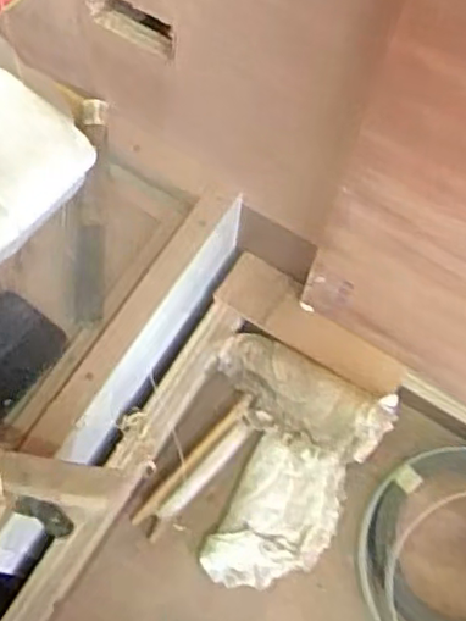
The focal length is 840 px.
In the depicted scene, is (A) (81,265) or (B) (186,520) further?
(B) (186,520)

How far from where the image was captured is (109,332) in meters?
0.712

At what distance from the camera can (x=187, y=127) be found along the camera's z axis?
71.0cm

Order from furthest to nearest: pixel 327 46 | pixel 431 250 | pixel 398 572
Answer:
pixel 398 572
pixel 431 250
pixel 327 46

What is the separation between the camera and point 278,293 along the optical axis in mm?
856

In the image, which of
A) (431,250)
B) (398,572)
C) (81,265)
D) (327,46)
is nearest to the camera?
(327,46)

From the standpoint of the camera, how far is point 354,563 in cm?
82.8

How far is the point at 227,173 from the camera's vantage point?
732 millimetres

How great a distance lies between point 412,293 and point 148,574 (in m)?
0.370

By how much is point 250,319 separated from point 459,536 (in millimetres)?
286

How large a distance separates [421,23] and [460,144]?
3.50 inches

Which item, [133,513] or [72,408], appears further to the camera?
[133,513]

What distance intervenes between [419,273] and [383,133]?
0.535ft

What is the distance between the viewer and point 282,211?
72.9cm

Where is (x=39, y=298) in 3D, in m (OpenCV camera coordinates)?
(-0.169, -0.011, 0.722)

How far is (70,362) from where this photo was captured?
70.2cm

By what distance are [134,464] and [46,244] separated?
0.733 feet

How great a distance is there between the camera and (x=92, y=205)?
740 mm

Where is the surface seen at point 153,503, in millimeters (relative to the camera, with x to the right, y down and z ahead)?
(-75, 177, 789)

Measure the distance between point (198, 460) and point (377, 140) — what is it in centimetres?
38.9

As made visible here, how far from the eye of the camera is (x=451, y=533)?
84.1cm

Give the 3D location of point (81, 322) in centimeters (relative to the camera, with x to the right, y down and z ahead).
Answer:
(-13.1, 1.0, 71.5)
